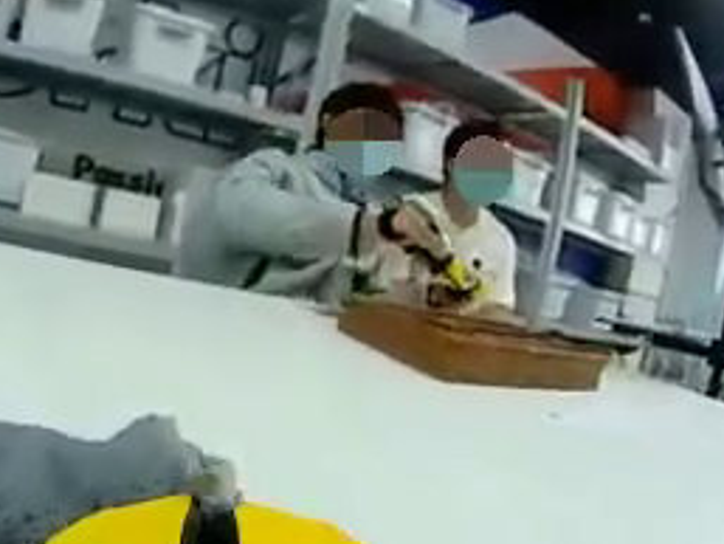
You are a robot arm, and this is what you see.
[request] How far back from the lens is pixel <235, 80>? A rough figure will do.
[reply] ~2654 mm.
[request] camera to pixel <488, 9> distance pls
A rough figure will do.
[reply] ~3532 mm.
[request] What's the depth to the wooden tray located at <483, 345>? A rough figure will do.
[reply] ~676 mm.
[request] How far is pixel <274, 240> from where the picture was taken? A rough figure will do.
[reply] ~1188 mm.
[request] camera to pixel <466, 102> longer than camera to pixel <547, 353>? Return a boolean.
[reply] True
